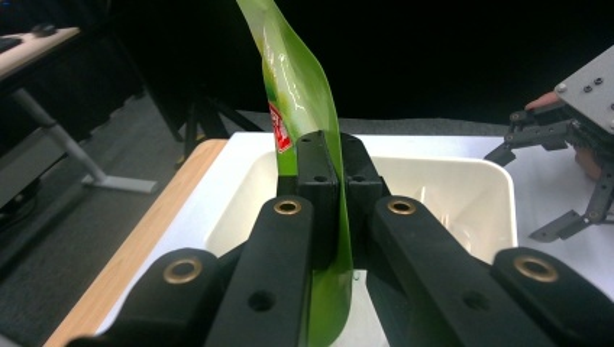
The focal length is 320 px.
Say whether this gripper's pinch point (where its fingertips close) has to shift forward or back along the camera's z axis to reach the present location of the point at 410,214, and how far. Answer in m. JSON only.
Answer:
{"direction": "back", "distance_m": 0.034}

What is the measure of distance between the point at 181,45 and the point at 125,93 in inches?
50.32

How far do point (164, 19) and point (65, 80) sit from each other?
3.733 ft

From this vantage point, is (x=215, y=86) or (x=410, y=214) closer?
(x=410, y=214)

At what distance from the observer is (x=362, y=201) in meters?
0.087

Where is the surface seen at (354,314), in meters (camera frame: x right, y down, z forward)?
(0.042, 0.128, 0.284)

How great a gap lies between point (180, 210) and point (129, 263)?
0.302 feet

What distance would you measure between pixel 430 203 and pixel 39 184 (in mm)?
2255

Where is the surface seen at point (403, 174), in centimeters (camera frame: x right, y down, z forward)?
(9.0, 0.0, 29.6)

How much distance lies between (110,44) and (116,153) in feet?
2.683

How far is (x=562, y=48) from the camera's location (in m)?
0.729

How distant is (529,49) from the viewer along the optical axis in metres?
0.749

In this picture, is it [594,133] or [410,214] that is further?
[594,133]

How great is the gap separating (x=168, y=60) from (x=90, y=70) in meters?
1.080

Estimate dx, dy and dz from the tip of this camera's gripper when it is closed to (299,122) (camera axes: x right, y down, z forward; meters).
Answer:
(-0.008, -0.017, 0.023)

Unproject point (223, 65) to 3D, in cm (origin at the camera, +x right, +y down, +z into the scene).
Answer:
(-35.4, -45.9, 133.1)

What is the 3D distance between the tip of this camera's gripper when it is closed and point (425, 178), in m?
0.212

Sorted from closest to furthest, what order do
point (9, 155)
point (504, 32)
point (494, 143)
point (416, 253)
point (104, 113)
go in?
point (416, 253)
point (494, 143)
point (504, 32)
point (9, 155)
point (104, 113)

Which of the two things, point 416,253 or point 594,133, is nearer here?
point 416,253

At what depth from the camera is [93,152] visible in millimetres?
1948

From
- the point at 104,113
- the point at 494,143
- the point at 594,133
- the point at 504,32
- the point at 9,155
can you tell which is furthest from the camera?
the point at 104,113

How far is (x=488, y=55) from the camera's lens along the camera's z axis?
0.782m

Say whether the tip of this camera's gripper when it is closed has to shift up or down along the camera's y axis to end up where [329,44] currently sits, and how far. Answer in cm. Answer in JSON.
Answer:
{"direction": "up", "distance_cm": 36.4}

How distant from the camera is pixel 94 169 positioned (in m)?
1.594

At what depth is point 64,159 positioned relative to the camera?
1.973m

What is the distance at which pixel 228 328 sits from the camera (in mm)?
46

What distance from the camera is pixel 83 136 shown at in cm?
201.1
